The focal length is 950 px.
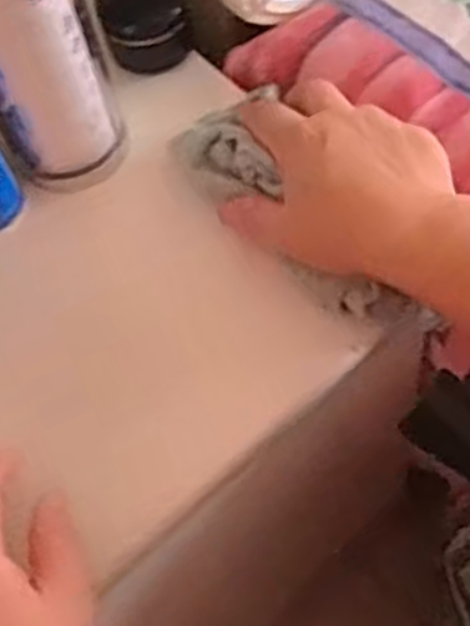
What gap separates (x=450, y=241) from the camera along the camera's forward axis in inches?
15.70

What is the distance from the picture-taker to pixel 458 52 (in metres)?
0.496

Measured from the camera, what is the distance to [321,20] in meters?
0.523

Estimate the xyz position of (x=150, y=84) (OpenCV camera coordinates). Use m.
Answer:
(-0.048, -0.131, 0.543)

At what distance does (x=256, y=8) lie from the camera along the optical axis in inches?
20.41

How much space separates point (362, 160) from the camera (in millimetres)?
428

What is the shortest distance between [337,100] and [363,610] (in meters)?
0.466

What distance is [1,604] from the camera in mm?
366

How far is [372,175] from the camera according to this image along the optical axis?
1.384 feet

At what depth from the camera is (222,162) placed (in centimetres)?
48.6

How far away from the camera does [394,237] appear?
0.411m

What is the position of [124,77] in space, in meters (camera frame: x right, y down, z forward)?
(-0.063, -0.135, 0.543)

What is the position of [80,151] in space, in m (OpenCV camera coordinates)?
(-0.079, -0.084, 0.494)
